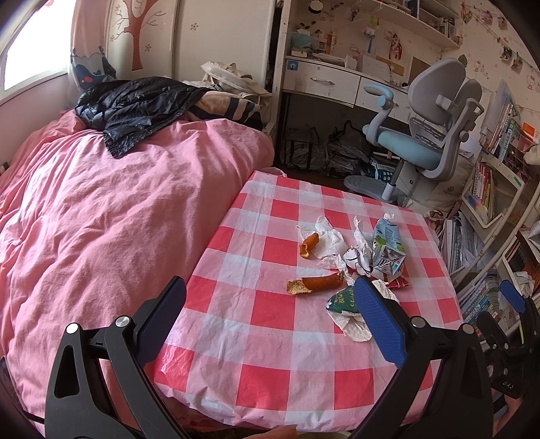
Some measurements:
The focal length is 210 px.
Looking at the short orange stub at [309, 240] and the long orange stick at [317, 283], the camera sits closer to the long orange stick.
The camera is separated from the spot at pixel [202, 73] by 921 mm.
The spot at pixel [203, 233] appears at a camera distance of 332 mm.
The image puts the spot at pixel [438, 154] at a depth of 565 mm.
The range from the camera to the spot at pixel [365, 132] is 809 mm.
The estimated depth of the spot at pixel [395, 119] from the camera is 942 mm.
